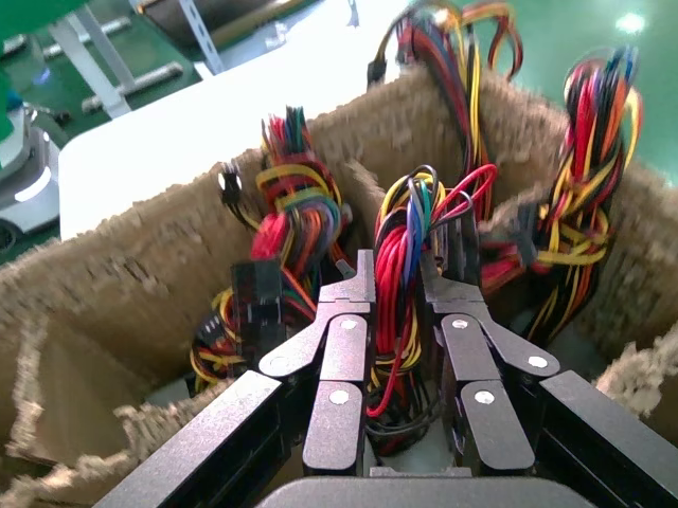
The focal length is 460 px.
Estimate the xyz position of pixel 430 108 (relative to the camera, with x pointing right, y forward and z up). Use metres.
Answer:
(0.056, 0.277, 0.088)

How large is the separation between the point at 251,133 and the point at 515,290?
23.06 inches

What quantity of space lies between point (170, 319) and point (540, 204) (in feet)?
0.741

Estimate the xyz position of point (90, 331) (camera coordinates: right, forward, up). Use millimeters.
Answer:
(-144, 275, -45)

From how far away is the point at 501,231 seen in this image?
197 mm

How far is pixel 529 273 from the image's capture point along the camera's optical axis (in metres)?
0.226

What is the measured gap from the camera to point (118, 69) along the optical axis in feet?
6.843

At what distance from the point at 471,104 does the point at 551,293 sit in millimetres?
112

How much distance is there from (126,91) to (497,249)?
2.341 meters

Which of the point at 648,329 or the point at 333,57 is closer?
the point at 648,329

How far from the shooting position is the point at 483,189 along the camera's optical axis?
0.248 m

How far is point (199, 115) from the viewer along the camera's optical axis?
31.61 inches

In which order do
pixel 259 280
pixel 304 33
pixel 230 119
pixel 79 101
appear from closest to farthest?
1. pixel 259 280
2. pixel 230 119
3. pixel 304 33
4. pixel 79 101

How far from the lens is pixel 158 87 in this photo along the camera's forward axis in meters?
2.179

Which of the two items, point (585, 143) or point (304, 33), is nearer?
point (585, 143)

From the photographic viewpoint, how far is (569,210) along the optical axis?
0.612ft

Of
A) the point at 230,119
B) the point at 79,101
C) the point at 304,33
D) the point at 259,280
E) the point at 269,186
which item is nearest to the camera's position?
the point at 259,280

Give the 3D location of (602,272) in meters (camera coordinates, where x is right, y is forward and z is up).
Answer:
(0.132, 0.224, -0.009)

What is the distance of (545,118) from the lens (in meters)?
0.223

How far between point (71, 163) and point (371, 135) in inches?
28.00

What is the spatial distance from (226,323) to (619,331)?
20.9 cm

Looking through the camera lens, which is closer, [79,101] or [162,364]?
[162,364]

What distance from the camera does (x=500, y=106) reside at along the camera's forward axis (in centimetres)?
24.7
